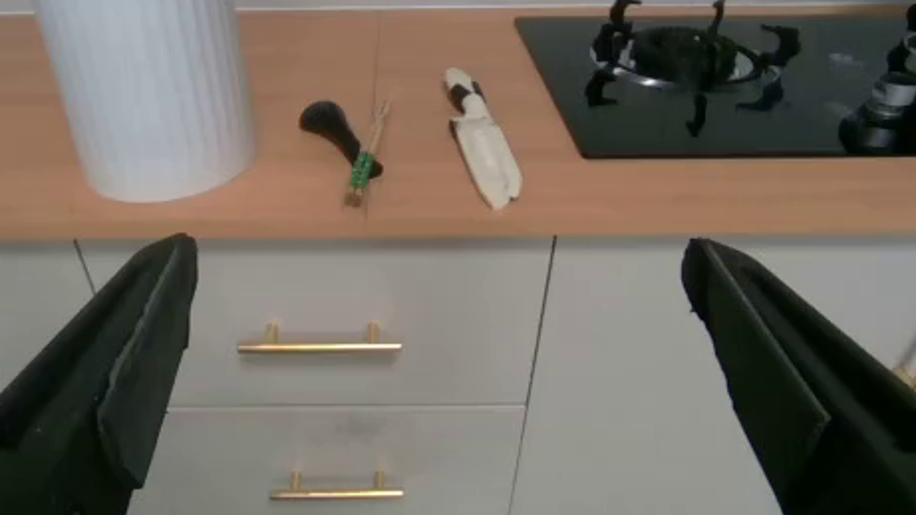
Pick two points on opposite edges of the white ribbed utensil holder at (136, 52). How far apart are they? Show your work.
Physical size ≈ 13.1 cm
Endpoints: (53, 67), (237, 35)
Size in the image = √((237 − 53)² + (67 − 35)²) = 187 px
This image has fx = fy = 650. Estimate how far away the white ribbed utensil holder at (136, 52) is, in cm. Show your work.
Depth = focal length × physical size / size in the image = 650 × 13.1 / 187 = 45.5 cm
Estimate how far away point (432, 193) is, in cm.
51.7
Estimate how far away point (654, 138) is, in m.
0.593
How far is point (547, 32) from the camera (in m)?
0.822
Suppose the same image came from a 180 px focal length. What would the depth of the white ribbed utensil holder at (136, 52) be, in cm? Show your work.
Depth = focal length × physical size / size in the image = 180 × 13.1 / 187 = 12.6 cm
